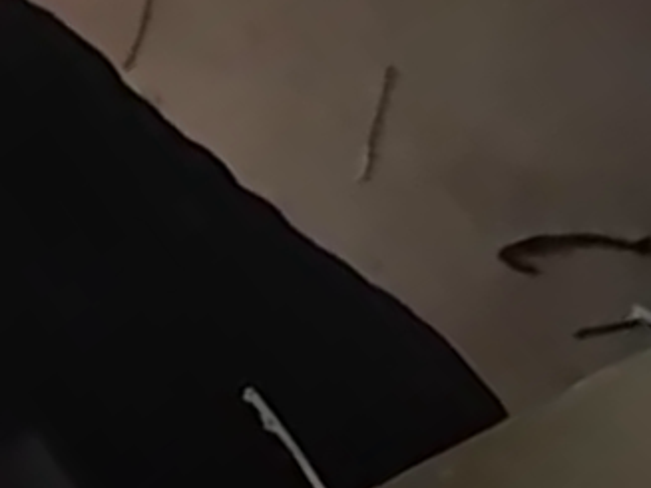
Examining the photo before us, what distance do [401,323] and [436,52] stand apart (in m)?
0.669

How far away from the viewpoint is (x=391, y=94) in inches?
44.41

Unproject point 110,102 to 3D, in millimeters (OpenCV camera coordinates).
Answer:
(-77, -51, 488)

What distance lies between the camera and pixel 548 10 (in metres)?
1.242

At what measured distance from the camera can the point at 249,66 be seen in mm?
1108

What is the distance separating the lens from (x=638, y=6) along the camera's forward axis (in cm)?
127.3

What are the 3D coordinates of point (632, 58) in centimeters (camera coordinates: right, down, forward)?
(25.2, -15.5, 122.9)

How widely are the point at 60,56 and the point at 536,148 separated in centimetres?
69.9

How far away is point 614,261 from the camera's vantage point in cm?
109.5

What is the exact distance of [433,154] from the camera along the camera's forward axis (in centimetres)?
111.1

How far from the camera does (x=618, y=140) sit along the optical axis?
1162 millimetres

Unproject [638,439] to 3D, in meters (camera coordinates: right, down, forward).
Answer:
(0.098, 0.063, 0.460)

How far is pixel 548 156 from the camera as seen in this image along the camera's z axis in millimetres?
1130

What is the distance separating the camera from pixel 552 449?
0.454 metres
